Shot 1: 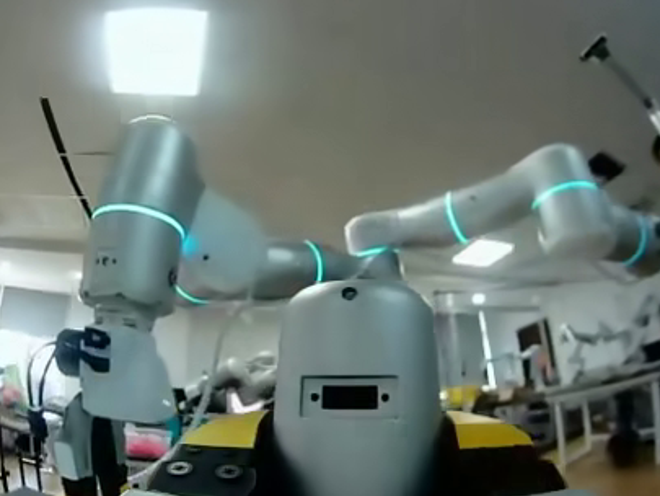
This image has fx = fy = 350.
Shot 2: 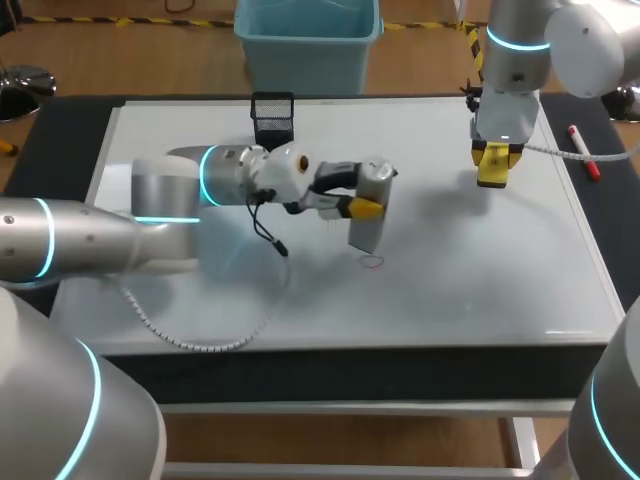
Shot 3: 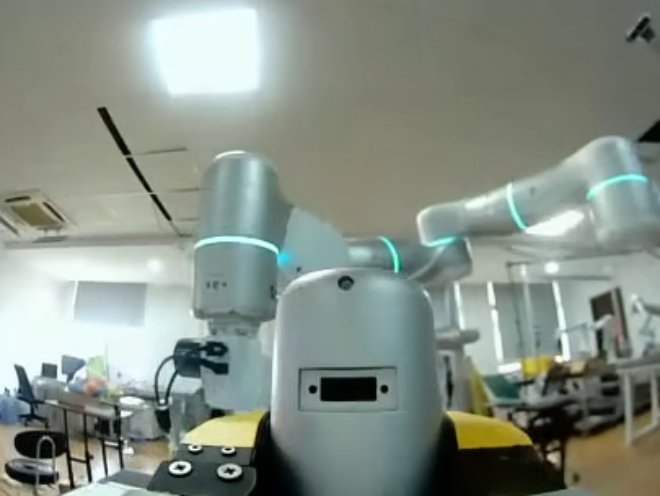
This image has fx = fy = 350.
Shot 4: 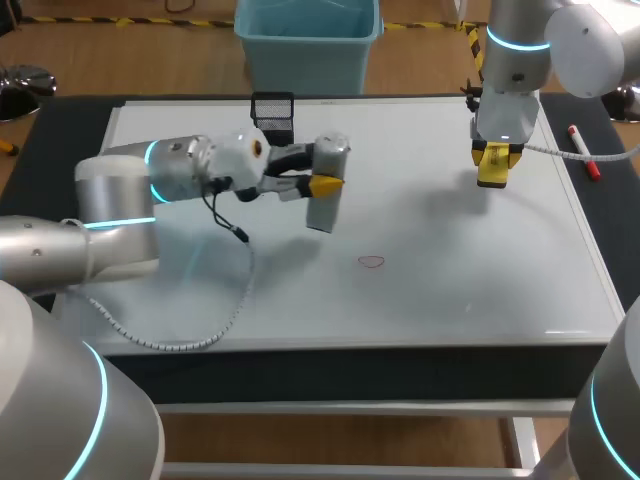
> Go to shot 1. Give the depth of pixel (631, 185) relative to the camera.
Pixel (631, 185) sits about 2.7 m away.
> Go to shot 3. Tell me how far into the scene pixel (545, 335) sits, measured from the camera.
Its depth is about 4.1 m.
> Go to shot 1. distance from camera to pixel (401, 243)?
Maybe 0.6 m.
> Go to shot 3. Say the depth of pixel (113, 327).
Close to 4.3 m.
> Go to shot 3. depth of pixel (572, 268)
Somewhere near 4.5 m.
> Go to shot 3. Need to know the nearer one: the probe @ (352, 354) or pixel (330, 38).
The probe @ (352, 354).
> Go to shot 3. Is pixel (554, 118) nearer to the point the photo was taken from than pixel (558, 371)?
Yes
